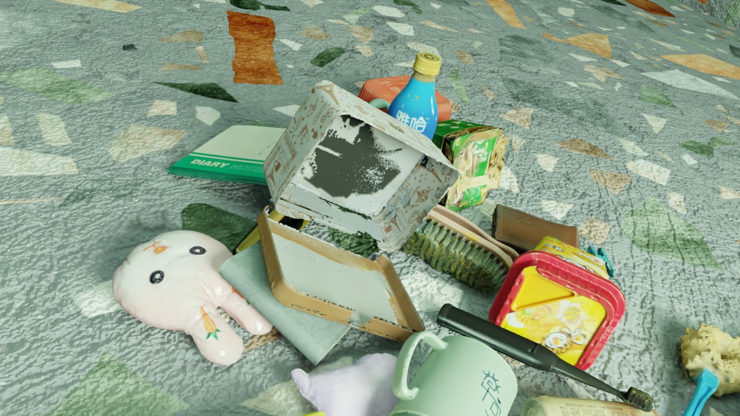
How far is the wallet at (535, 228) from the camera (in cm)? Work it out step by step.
Edges: (492, 220), (579, 246)
Physical size ≈ 12.4 cm
Apparent size = √((579 - 492)² + (246 - 220)²) = 91 px
Focal length ≈ 530 px
Distance = focal length · physical size / apparent size = 530 · 12.4 / 91 = 72.2 cm
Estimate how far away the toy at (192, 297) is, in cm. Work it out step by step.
Edges: (130, 252), (269, 332)
Physical size ≈ 15.8 cm
Apparent size = √((269 - 130)² + (332 - 252)²) = 160 px
Distance = focal length · physical size / apparent size = 530 · 15.8 / 160 = 52.3 cm
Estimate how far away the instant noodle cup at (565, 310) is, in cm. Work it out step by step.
Edges: (511, 266), (618, 322)
Physical size ≈ 13.4 cm
Apparent size = √((618 - 511)² + (322 - 266)²) = 121 px
Distance = focal length · physical size / apparent size = 530 · 13.4 / 121 = 58.7 cm
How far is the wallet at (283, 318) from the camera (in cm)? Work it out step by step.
Edges: (234, 254), (332, 348)
Physical size ≈ 13.6 cm
Apparent size = √((332 - 234)² + (348 - 254)²) = 136 px
Distance = focal length · physical size / apparent size = 530 · 13.6 / 136 = 53.0 cm
